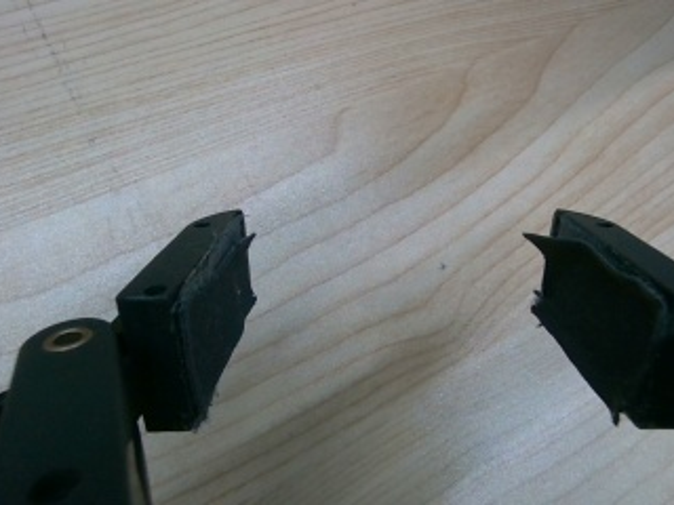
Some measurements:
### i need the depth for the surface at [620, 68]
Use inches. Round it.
It's roughly 7 inches from the lens.

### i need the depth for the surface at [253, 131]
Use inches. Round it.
It's roughly 6 inches from the lens.

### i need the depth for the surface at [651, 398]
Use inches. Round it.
It's roughly 3 inches from the lens.

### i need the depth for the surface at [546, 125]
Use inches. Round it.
It's roughly 6 inches from the lens.

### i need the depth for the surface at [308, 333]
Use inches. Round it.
It's roughly 5 inches from the lens.

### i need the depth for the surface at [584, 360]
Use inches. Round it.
It's roughly 3 inches from the lens.

